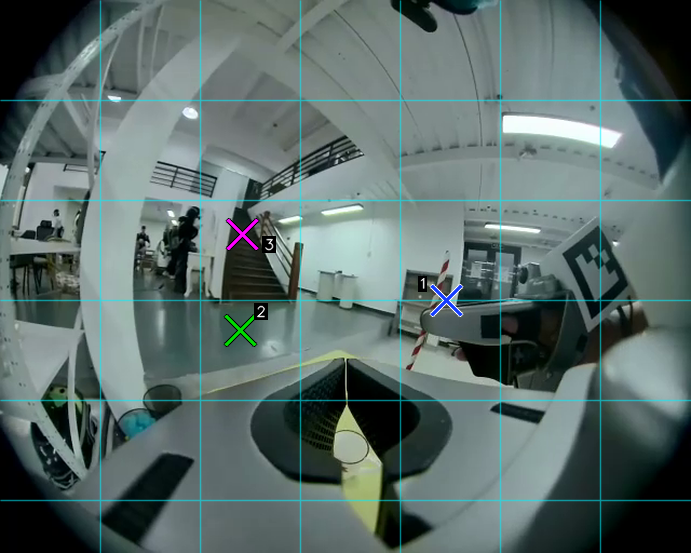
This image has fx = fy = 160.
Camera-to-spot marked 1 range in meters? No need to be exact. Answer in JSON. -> {"estimate_m": 2.7}
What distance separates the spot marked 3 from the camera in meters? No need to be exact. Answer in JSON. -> {"estimate_m": 4.2}
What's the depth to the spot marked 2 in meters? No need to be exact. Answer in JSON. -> {"estimate_m": 1.6}
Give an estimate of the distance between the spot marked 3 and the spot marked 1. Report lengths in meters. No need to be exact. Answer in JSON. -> {"estimate_m": 5.3}
